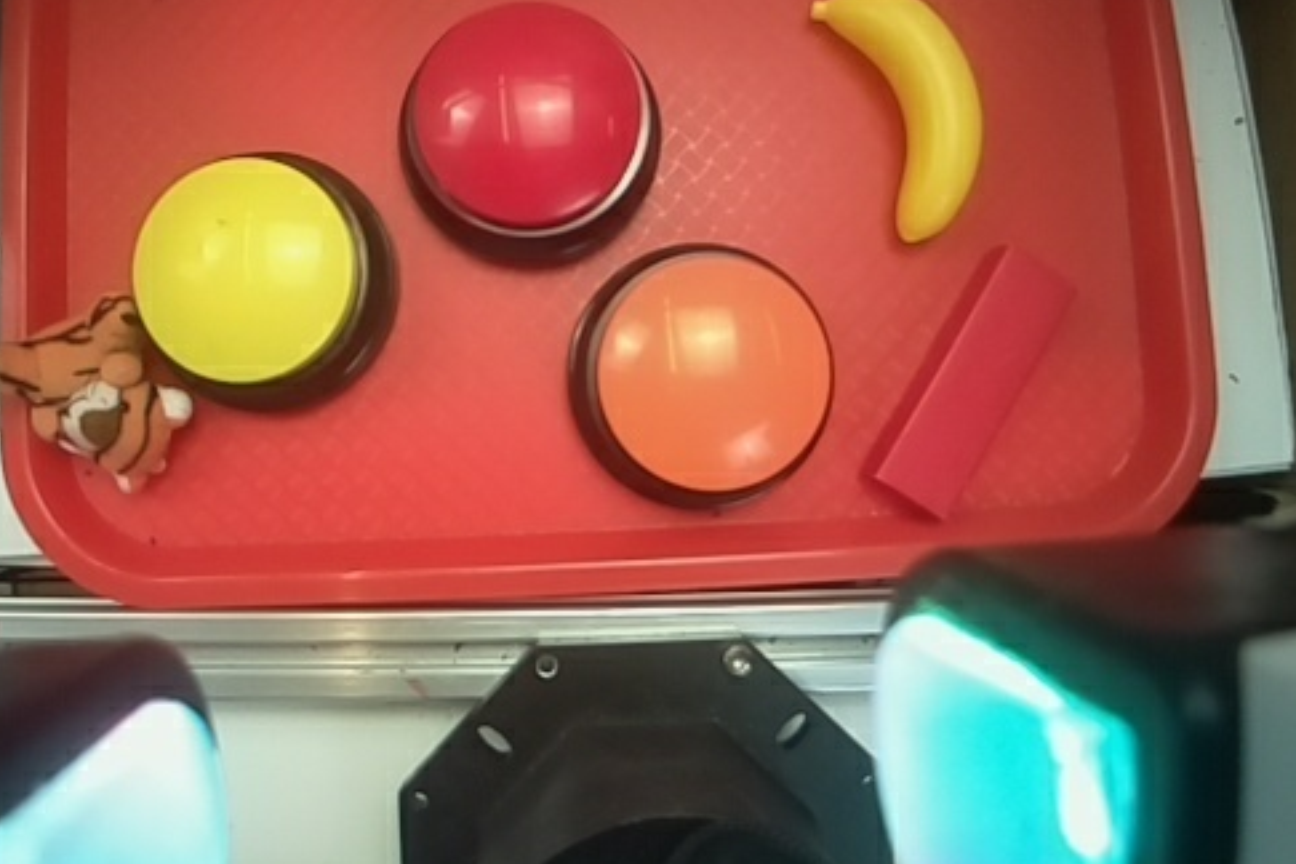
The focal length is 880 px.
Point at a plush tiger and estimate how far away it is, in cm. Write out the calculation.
Location: (86, 390)
Edges: (51, 329), (145, 481)
Span in the image = sqrt((145 - 51)^2 + (481 - 329)^2) = 179 px
Real span ≈ 6.0 cm
Distance = focal length * real span / span in the image = 880 * 6.0 / 179 = 29.5 cm
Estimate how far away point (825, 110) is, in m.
0.30
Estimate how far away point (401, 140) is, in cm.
30.0
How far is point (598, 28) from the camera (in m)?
0.28
